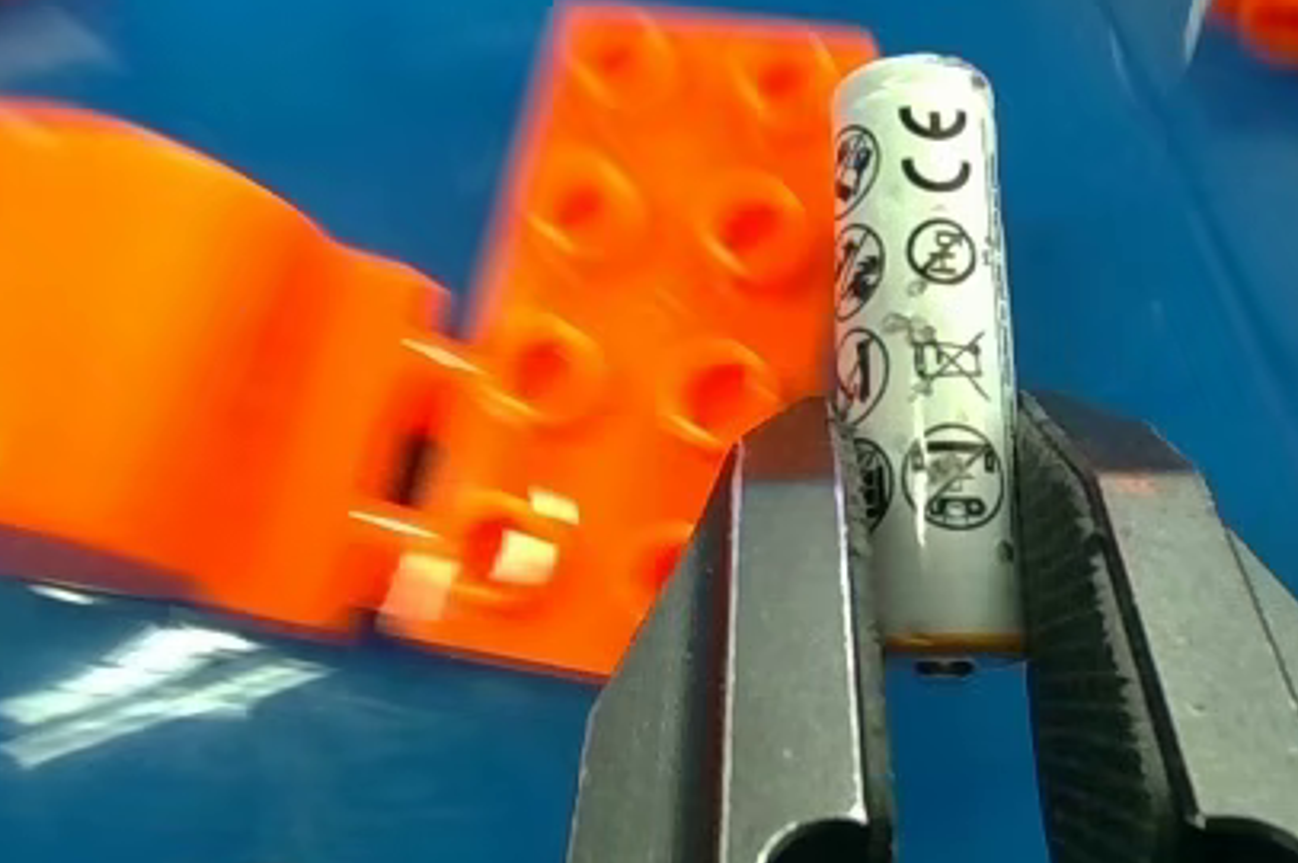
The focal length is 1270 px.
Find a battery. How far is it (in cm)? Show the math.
Pixel: (919, 282)
Edge pixels: (835, 357), (1011, 355)
Apparent size = √((1011 - 835)² + (357 - 355)²) = 176 px
Real size ≈ 1.4 cm
Depth = focal length × real size / apparent size = 1270 × 1.4 / 176 = 10.1 cm
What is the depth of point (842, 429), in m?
0.095
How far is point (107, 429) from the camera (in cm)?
9.1
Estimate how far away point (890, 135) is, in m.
0.107
